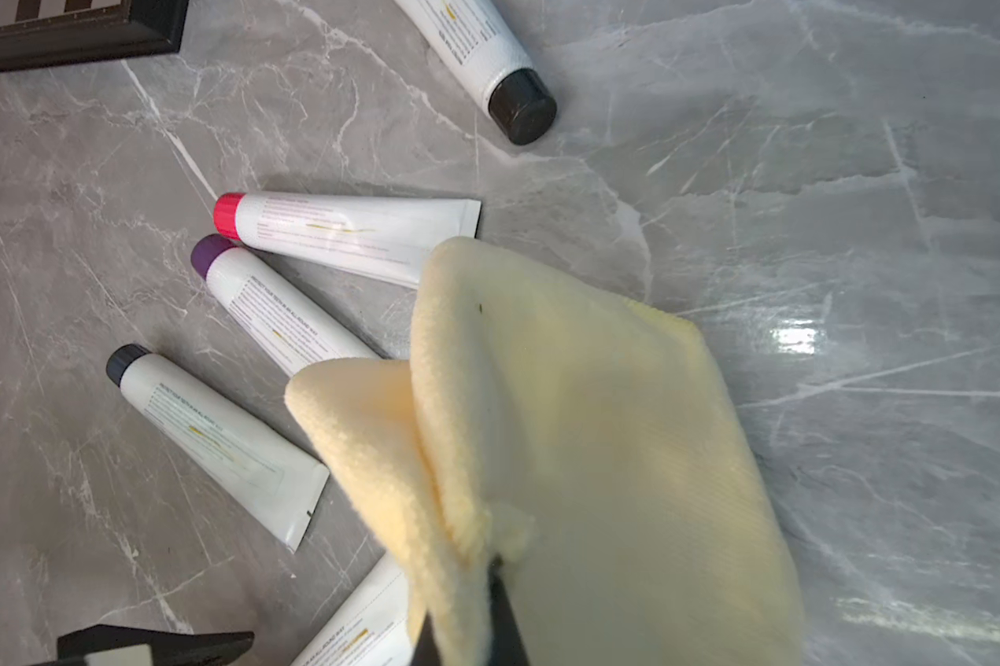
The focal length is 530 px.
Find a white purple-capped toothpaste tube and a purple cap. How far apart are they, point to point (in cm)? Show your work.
White purple-capped toothpaste tube: at (284, 319), depth ≈ 29.6 cm
Purple cap: at (211, 247), depth ≈ 31.8 cm
Difference in the image plane ≈ 6.5 cm
Depth difference = 31.8 - 29.6 = 2.2 cm
Total distance = √(difference in the image plane² + depth difference²) = √(6.5² + 2.2²) = 6.9 cm
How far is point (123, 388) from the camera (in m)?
0.335
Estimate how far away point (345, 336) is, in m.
0.288
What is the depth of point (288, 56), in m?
0.349
